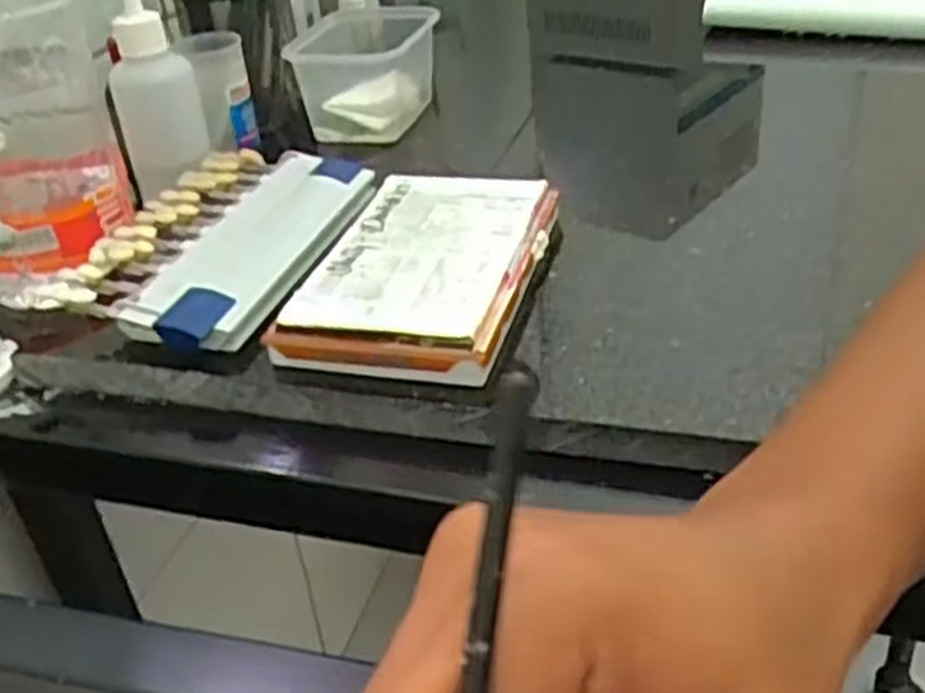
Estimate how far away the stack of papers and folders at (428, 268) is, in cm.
43.8
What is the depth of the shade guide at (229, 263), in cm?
47.1
